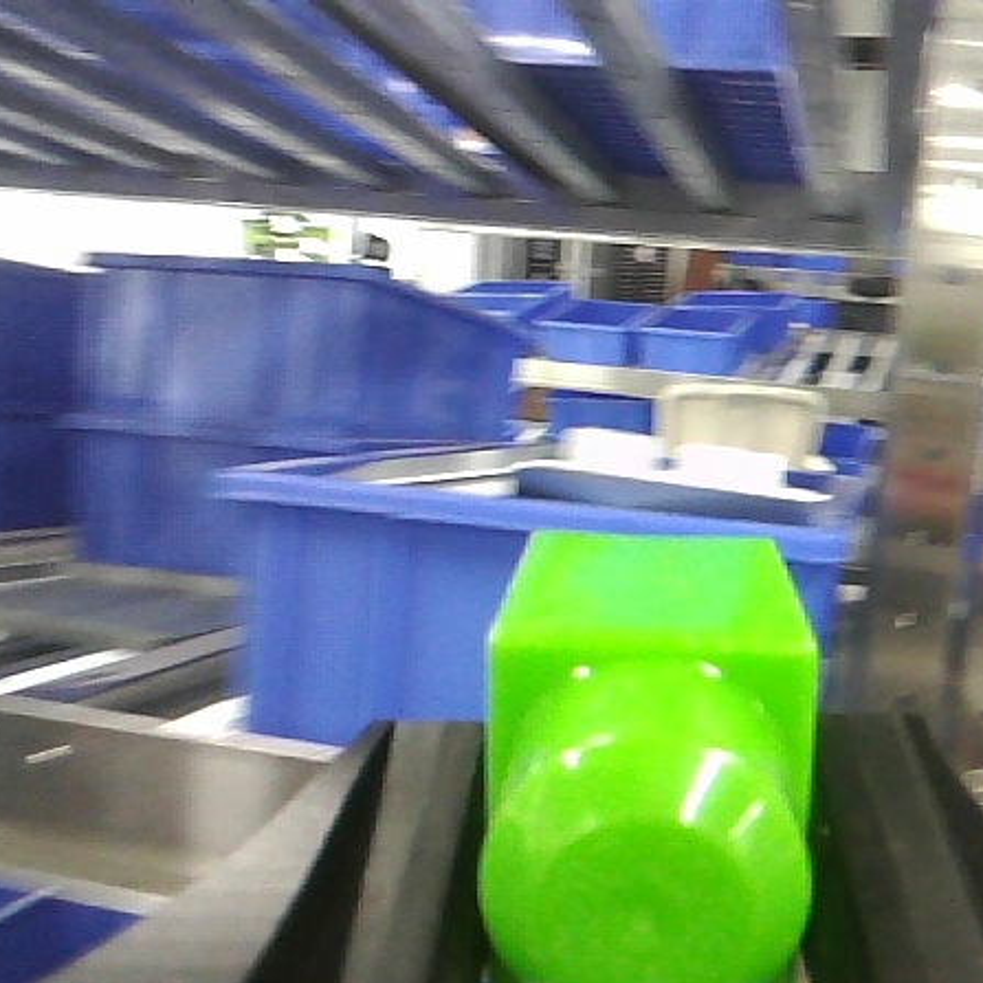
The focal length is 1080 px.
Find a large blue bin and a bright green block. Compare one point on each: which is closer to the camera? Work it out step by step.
Large blue bin: at (14, 313), depth: about 102.4 cm
Bright green block: at (654, 680), depth: about 9.8 cm
Compare the depths: 9.8 < 102.4
Answer: bright green block
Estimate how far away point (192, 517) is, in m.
0.998
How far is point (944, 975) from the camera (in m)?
0.079
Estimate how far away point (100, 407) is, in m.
1.046
